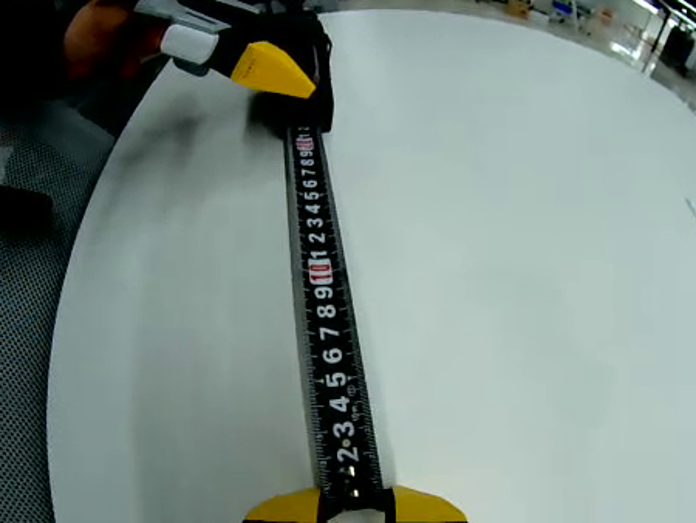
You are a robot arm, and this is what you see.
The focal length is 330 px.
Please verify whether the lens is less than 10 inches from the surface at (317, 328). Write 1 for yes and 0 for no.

1

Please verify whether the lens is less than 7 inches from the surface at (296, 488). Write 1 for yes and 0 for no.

1

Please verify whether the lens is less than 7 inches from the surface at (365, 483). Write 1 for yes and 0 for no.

1

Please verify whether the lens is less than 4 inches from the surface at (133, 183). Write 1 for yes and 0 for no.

0

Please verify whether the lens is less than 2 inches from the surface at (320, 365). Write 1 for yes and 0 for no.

0

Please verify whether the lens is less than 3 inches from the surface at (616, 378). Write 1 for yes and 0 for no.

0

